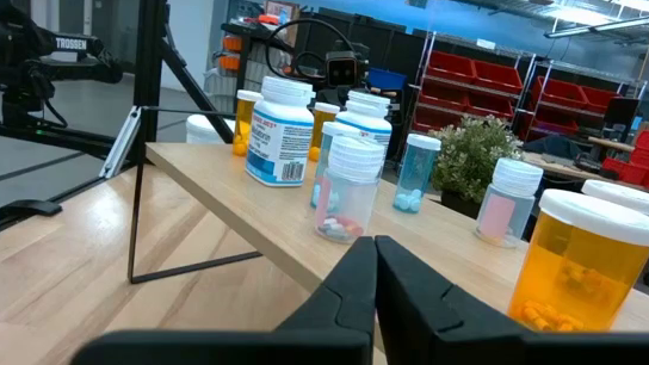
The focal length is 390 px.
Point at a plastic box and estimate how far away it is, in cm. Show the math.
Pixel: (495, 76)
Edges: (476, 73), (521, 82)
Apparent size = √((521 - 476)² + (82 - 73)²) = 46 px
Physical size ≈ 48.9 cm
Depth = focal length × physical size / apparent size = 390 × 48.9 / 46 = 414.6 cm
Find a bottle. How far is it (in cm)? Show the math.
Pixel: (283, 121)
Edges: (271, 185), (289, 80)
Apparent size = √((289 - 271)² + (185 - 80)²) = 107 px
Physical size ≈ 8.2 cm
Depth = focal length × physical size / apparent size = 390 × 8.2 / 107 = 29.9 cm
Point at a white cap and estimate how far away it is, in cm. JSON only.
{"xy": [601, 217], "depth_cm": 13.6}
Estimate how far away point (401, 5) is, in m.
4.592
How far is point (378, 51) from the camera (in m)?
4.216
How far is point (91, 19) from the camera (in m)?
4.398
